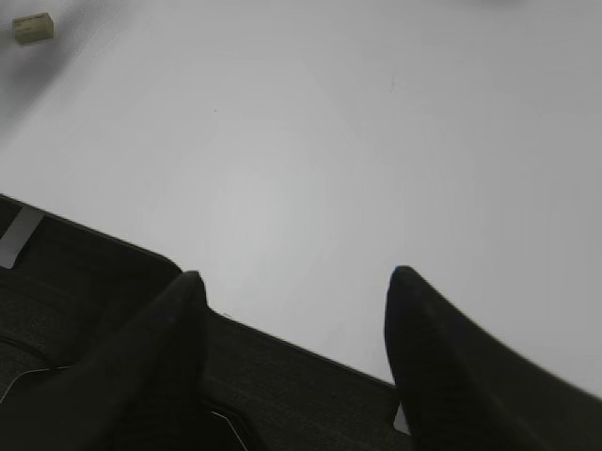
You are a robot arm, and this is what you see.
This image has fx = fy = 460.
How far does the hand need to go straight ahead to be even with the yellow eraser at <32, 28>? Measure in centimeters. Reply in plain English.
Along the tool axis, the yellow eraser at <32, 28> sits beyond the tool tip by 34.8 cm.
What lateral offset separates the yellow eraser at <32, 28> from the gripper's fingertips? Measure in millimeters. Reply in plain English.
The horizontal offset in the image from the tool tip to the yellow eraser at <32, 28> is 229 mm to the left.
